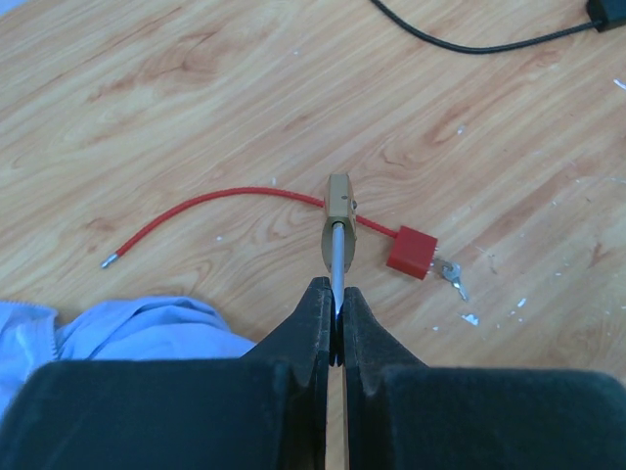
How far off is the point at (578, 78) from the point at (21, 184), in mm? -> ~493 mm
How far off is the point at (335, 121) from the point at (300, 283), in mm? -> ~143 mm
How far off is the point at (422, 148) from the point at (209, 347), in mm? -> ~230 mm
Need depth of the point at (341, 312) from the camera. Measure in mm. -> ~119 mm
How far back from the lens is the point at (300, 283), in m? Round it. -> ~0.33 m
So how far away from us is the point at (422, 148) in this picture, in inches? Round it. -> ~14 in
